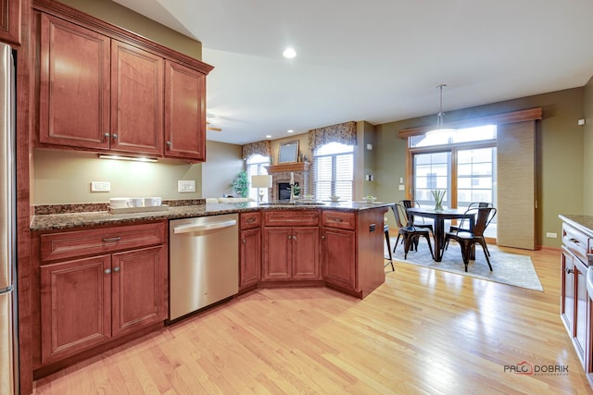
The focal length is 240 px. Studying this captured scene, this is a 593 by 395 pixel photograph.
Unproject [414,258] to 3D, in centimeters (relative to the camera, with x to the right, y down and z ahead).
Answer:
(188, 97, 379)

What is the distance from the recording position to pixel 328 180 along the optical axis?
6691 mm

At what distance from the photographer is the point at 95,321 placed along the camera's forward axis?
1526 mm

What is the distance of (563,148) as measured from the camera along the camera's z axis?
401 cm

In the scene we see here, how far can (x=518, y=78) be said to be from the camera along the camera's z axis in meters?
3.57

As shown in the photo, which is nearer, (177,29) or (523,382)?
(523,382)

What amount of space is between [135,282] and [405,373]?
1.87 metres

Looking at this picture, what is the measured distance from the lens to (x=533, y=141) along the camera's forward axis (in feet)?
13.7

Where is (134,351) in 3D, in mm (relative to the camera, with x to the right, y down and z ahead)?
(-1106, 1058, 1629)

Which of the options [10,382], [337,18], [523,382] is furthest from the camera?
[337,18]

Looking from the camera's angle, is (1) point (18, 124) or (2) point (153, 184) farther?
(2) point (153, 184)

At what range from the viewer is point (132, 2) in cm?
207

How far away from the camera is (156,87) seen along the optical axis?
6.88 feet

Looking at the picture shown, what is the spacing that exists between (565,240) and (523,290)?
4.08 ft

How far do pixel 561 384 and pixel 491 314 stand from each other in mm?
812

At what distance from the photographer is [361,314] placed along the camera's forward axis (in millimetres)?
2104

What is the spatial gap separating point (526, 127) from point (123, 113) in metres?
5.97

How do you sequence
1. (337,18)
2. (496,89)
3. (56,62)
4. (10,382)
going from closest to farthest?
(10,382), (56,62), (337,18), (496,89)

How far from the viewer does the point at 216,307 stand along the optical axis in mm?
2227

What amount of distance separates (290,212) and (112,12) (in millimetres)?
2391

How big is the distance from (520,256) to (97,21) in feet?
19.5

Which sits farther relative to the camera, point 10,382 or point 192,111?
point 192,111

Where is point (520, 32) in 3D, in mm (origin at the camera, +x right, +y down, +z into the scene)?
(2369, -1746, 2521)
